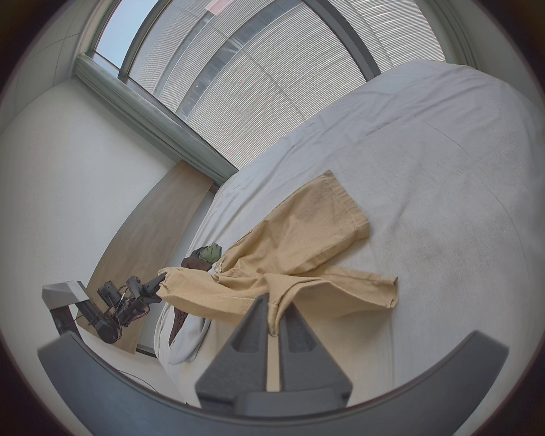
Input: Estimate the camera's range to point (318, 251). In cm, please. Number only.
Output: 23.2
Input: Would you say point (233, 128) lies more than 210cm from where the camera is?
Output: no
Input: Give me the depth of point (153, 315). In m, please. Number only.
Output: 0.623
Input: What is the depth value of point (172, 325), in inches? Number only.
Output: 19.5
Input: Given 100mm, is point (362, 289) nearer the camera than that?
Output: no
